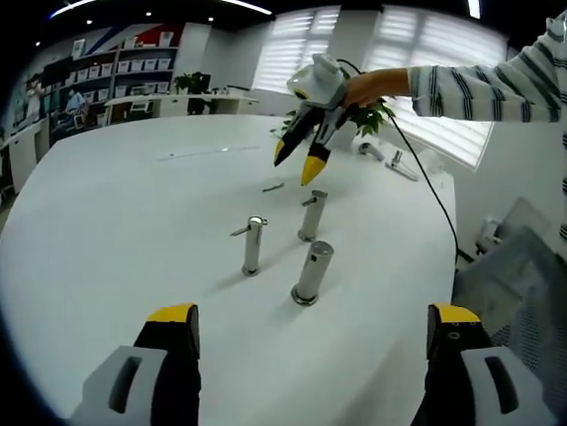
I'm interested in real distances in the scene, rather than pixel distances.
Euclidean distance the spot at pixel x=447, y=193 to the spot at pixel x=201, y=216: 97.5 cm.
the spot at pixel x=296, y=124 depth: 33.6 cm.
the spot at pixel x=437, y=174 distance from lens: 108.9 cm.
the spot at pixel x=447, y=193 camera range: 73.6 cm.
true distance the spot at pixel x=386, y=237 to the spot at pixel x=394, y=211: 12.6 cm.
